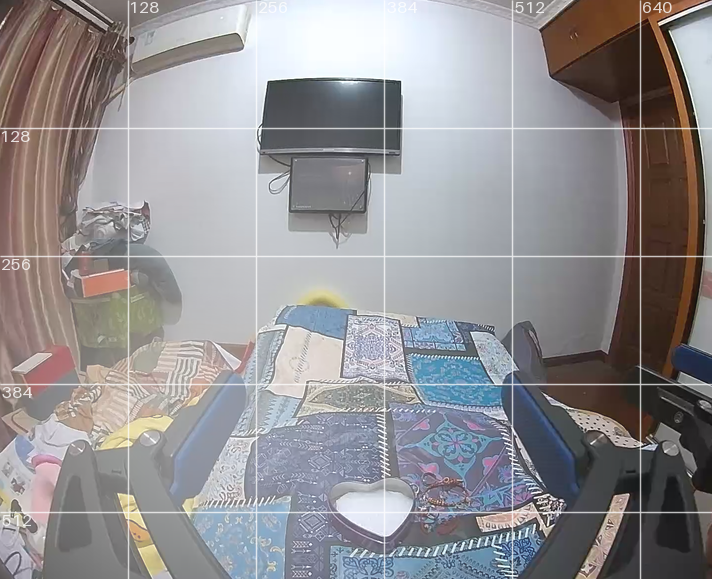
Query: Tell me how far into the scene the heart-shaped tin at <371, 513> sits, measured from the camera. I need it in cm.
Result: It's roughly 27 centimeters from the lens.
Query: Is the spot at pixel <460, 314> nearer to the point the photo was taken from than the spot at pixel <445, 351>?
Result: no
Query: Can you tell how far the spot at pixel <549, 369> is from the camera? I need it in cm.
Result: It's roughly 178 centimeters from the lens.
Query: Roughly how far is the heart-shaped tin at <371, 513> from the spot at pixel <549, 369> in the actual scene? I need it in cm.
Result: It's about 203 centimeters.
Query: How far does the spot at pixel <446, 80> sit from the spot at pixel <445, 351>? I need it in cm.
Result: It's about 154 centimeters.
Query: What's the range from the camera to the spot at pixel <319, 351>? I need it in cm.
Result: Depth: 82 centimeters.
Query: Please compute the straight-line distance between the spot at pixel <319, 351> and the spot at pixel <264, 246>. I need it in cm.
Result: Approximately 98 centimeters.
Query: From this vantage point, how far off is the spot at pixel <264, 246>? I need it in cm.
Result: The depth is 161 centimeters.
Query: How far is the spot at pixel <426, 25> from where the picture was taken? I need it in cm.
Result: Roughly 134 centimeters.
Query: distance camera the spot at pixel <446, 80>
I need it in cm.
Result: 143 centimeters.
